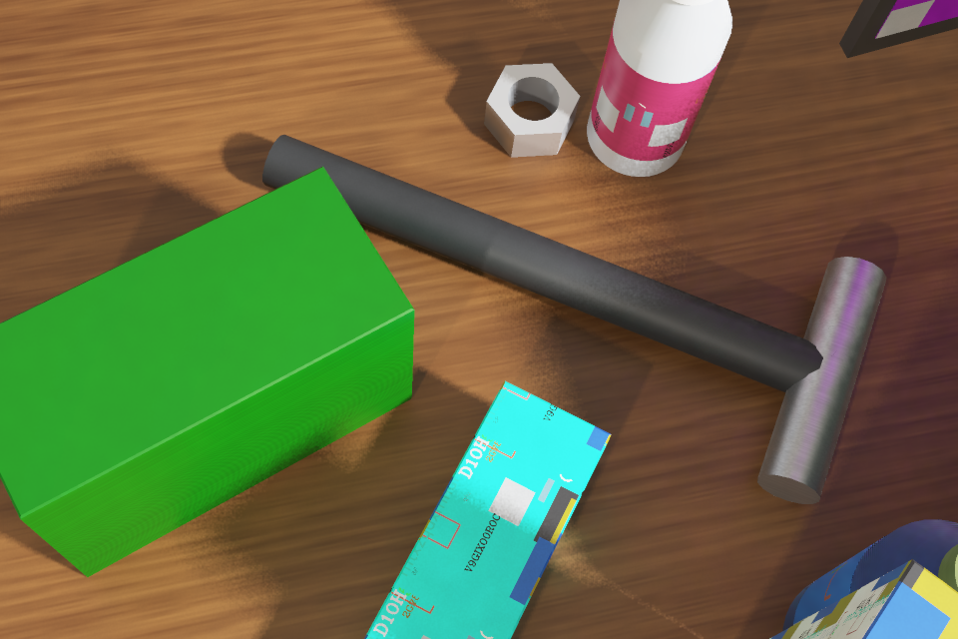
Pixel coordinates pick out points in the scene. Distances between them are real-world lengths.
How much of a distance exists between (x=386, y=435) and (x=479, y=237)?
0.315 ft

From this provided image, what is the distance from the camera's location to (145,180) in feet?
1.877

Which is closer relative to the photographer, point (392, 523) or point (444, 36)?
point (392, 523)

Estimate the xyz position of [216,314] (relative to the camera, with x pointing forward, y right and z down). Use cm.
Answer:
(44.2, -9.4, -0.2)

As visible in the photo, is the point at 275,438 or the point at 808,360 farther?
the point at 808,360

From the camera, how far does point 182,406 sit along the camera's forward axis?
427 mm

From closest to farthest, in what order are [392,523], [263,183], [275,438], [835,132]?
[275,438] → [392,523] → [263,183] → [835,132]

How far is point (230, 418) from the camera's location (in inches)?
17.24

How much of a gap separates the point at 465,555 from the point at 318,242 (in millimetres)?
132

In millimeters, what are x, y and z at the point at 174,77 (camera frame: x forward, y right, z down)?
(595, -147, -117)

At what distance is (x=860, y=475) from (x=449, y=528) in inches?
7.40

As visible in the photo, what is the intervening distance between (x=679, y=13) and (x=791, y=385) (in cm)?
16.6

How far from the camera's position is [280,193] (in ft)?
1.517

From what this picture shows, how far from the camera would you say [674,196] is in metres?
0.586

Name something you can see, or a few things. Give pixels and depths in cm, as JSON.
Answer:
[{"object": "hammer", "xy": [642, 306], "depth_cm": 53.6}]

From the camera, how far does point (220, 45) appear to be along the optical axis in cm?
60.4

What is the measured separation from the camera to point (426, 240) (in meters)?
0.549

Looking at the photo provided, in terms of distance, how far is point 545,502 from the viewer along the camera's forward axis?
0.483 metres
